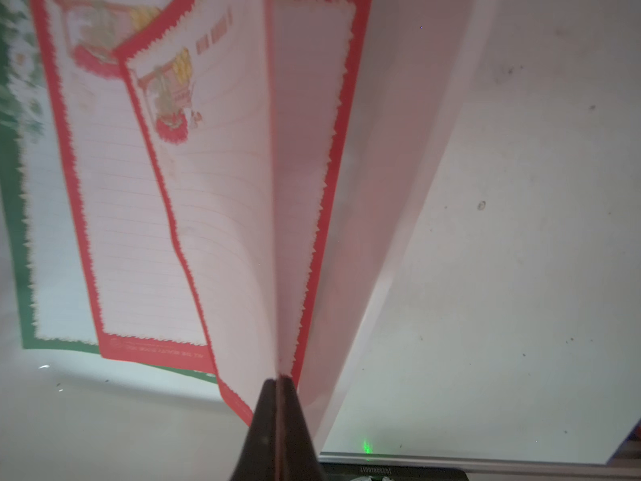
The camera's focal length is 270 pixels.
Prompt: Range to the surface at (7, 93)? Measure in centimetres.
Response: 13.2 centimetres.

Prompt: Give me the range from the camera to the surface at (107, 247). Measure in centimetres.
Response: 17.4 centimetres.

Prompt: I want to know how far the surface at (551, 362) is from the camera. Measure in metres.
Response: 0.270 metres.

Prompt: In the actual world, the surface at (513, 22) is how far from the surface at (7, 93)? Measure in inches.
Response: 11.4 inches.

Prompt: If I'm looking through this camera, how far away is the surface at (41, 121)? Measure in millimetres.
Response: 140 millimetres.

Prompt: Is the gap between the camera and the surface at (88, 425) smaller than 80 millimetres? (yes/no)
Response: No.

